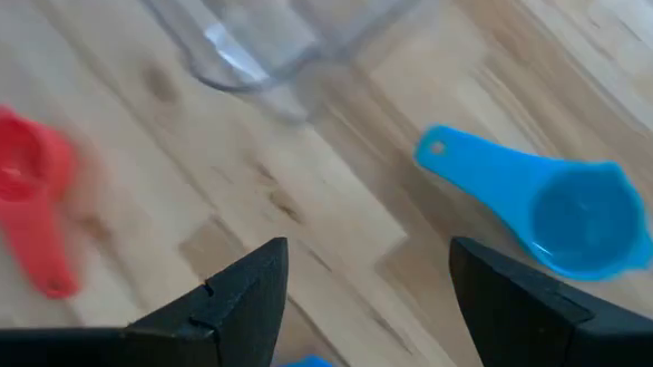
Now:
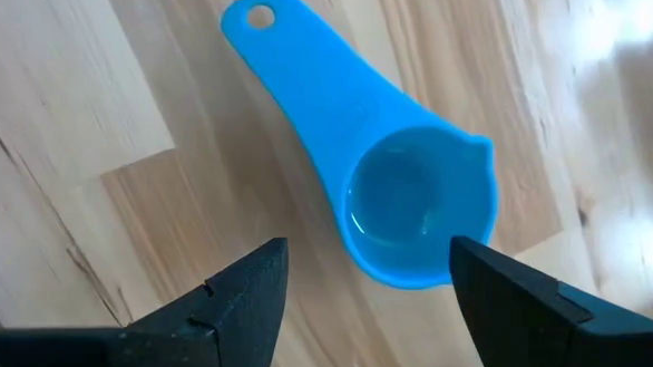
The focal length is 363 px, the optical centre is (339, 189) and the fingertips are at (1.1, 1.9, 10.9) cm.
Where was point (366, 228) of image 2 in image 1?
[549, 248]
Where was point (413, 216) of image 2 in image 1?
[581, 230]
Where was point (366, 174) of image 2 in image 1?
[537, 212]
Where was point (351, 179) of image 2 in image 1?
[527, 218]
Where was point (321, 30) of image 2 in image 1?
[477, 143]
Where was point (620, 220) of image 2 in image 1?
out of view
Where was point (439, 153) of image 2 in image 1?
[582, 184]
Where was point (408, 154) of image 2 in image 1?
[562, 191]
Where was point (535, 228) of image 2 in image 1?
out of view
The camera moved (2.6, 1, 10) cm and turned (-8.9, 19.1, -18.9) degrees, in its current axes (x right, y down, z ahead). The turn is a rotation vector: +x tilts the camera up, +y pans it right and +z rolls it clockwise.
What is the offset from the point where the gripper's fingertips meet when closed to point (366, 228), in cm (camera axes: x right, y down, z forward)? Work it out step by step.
Match in image 1: (549, 248)
Lens distortion: small, but the point shifts too little to triangulate reliably
Estimated depth ≈ 16.7 cm
Right of the camera = (x − centre x) × depth / focal length = (366 − 339) × 16.7 / 363 = 1.2 cm
Down from the camera = (y − centre y) × depth / focal length = (228 − 189) × 16.7 / 363 = 1.8 cm
From the fingertips = (right, down, depth) − fingertips = (1.2, 1.8, 16.7) − (1.1, 1.9, 10.9) = (0.1, -0.1, 5.8) cm
Is that point where the fingertips would close? no
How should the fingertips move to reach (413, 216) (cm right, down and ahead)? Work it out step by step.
Match in image 1: (581, 230)
Lens distortion: small
Without the rotation = (581, 230) rotated by (8.9, -19.1, 18.9) degrees = (420, 219)
Parallax in x = 420 − 413 = 7 px, too small to triangulate
Estimated depth ≈ 16.7 cm
Right of the camera = (x − centre x) × depth / focal length = (413 − 339) × 16.7 / 363 = 3.4 cm
Down from the camera = (y − centre y) × depth / focal length = (216 − 189) × 16.7 / 363 = 1.2 cm
From the fingertips = (right, down, depth) − fingertips = (3.4, 1.2, 16.7) − (1.1, 1.9, 10.9) = (2.3, -0.7, 5.8) cm
Is that point where the fingertips would close? no
